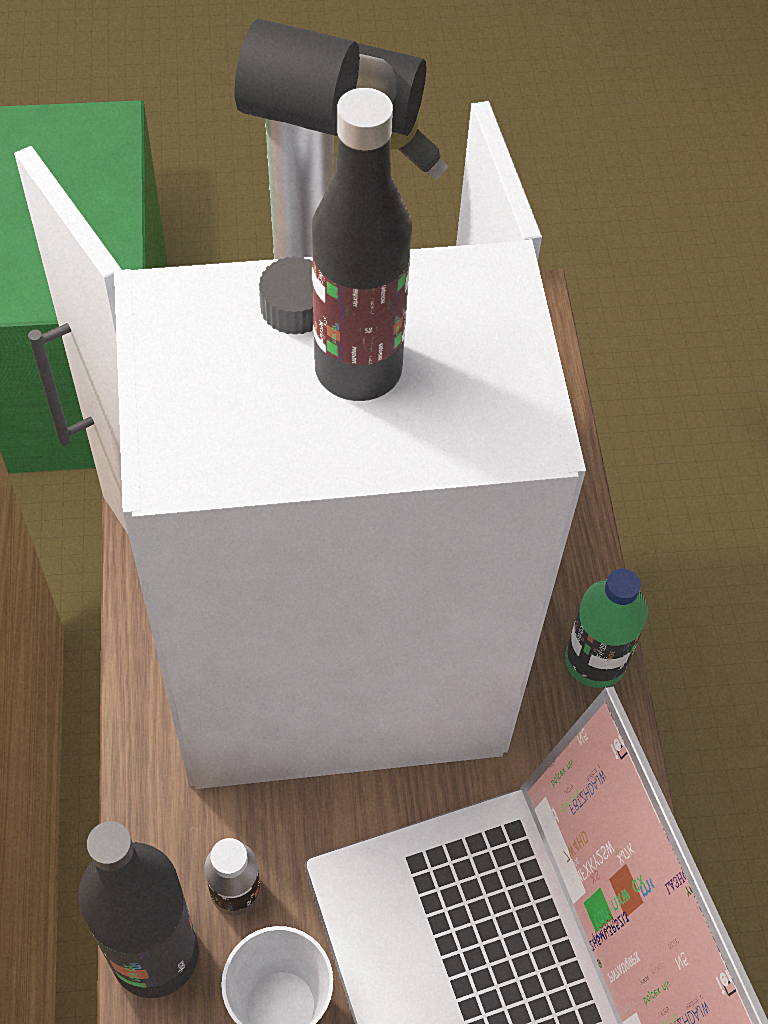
Q1. quick q: the bottle at 361,257 farther from cam than pixel 667,288?
A1. no

Q2. Give me the range from the camera to pixel 252,914.
A2. 4.2 ft

Q3. Measure how far the bottle at 361,257 and pixel 252,914 are from each other.
A3. 2.2 ft

Q4. Which sits in front relative to the camera, pixel 200,551 or pixel 502,989?
A4. pixel 200,551

Q5. What depth would a depth sensor at the camera report for pixel 521,827?
A5. 4.3 ft

Q6. Report the depth value at pixel 316,567.
A6. 3.3 ft

